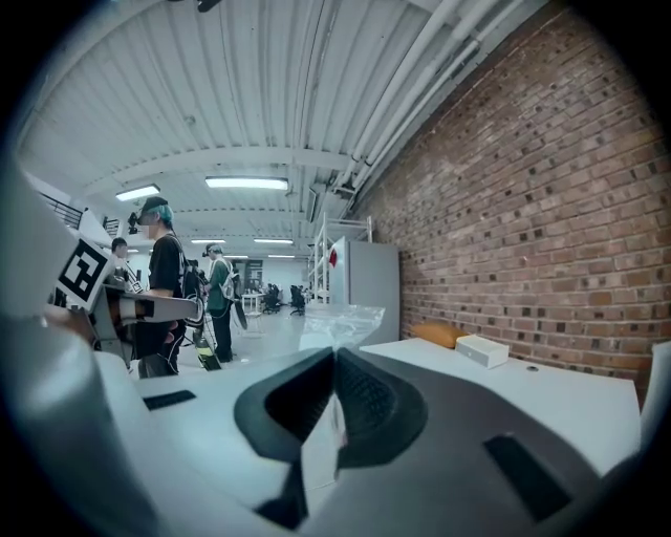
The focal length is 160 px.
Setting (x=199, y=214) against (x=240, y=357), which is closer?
(x=240, y=357)

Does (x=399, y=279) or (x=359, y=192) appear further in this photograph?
(x=359, y=192)

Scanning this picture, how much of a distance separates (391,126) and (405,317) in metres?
1.76

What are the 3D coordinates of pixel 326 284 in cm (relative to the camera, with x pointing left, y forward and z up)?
(12.9, 174.2, -17.3)

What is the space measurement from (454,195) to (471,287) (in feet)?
2.04

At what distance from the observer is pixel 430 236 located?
3.655ft

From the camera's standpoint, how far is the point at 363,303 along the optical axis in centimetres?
125.2

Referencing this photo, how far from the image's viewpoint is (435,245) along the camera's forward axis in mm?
1061

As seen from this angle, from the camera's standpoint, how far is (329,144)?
176.2 centimetres

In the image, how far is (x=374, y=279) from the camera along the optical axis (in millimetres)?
1305

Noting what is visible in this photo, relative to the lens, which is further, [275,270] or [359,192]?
[275,270]

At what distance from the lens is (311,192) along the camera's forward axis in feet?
8.04

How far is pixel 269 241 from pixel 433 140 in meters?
4.21

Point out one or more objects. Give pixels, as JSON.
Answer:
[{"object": "small clear crinkly plastic bag", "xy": [343, 324]}]

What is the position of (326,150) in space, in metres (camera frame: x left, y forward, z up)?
(0.160, 1.875, 1.649)

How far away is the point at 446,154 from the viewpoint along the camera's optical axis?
87.6 centimetres

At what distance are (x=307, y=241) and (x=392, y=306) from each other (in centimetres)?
361.7

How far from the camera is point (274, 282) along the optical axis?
4.34 meters
